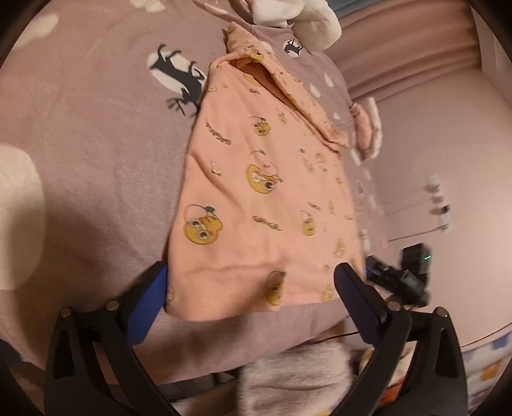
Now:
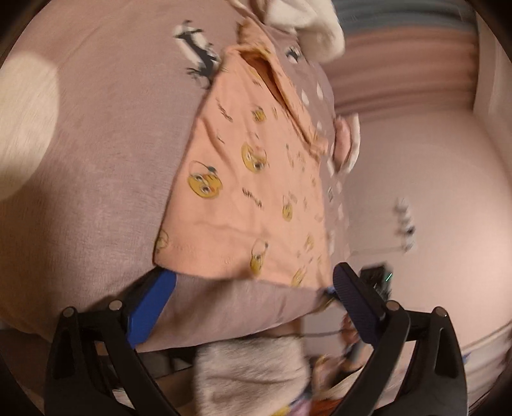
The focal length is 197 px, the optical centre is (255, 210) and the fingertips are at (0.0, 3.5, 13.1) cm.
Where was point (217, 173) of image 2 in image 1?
[216, 211]
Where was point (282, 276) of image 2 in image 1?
[308, 295]
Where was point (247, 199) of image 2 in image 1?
[259, 227]
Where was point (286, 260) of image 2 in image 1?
[312, 279]
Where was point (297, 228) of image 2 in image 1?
[322, 239]
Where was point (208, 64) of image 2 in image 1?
[193, 87]
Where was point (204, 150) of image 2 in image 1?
[199, 190]
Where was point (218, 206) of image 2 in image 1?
[220, 249]
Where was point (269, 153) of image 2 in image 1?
[281, 166]
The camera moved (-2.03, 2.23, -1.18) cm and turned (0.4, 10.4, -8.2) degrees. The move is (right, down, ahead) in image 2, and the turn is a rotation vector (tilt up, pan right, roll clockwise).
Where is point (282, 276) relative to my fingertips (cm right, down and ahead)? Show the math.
In image 1: (308, 295)
Lens distortion: too large to triangulate
Estimated depth ≈ 20.2 cm
Right of the camera ≈ 2.8 cm
Down from the camera ≈ 7.1 cm
From the fingertips = (right, down, depth) - fingertips = (2.8, 7.1, 20.2) - (0.0, 3.5, 13.1) = (2.8, 3.6, 7.1) cm
Would the fingertips close on that exact spot? no
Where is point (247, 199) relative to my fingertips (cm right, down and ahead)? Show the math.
In image 1: (259, 227)
Lens distortion: small
With the camera's turn undone = (259, 227) rotated by (-0.4, -10.4, 8.2) degrees = (220, 226)
Disparity in x = 220 - 247 = -27 px
Pixels from centre = 220 - 255 = -35 px
Depth = (focal length · move right - pixels from centre · move ahead) / disparity = (197 · (-2.03) - (-35) · (-1.18)) / (-27) = (-399.91 - 41.3) / (-27) = -441.21 / (-27) = 16.3 cm
Right of the camera = (x - centre x) · depth / focal length = (247 - 255) · 16.3 / 197 = -0.7 cm
Down from the camera = (y - centre y) · depth / focal length = (199 - 210) · 16.3 / 197 = -0.9 cm
From the fingertips = (right, down, depth) - fingertips = (-0.7, -0.9, 16.3) - (0.0, 3.5, 13.1) = (-0.7, -4.4, 3.2) cm
Would the fingertips close on that exact spot? no
